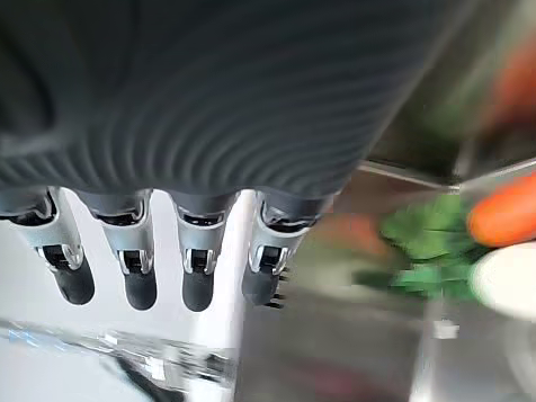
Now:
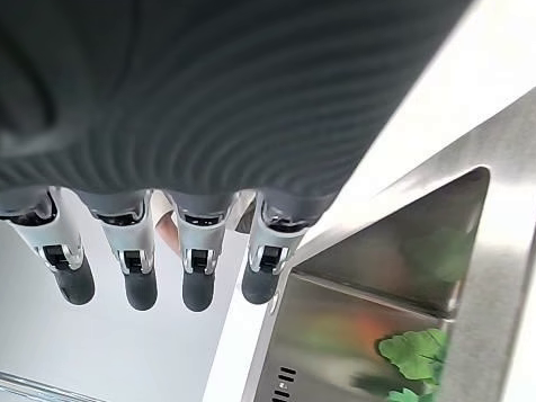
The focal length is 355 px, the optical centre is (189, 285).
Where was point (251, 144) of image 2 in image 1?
on the gripper
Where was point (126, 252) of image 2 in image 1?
on the gripper
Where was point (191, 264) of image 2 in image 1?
on the gripper
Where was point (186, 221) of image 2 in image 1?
on the gripper
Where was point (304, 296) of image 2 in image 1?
hidden
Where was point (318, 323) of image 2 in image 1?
hidden
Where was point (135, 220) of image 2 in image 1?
on the gripper
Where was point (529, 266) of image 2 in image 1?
out of view
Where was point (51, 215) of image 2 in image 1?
on the gripper
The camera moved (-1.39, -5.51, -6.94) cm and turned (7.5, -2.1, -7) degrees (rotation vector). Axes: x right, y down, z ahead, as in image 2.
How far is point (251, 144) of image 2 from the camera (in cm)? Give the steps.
Same point in image 1: it moves with the camera, so can't triangulate
Estimated depth: about 6.8 cm
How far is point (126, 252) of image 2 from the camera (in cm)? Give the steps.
Same point in image 1: it moves with the camera, so can't triangulate
Estimated depth: about 15.2 cm
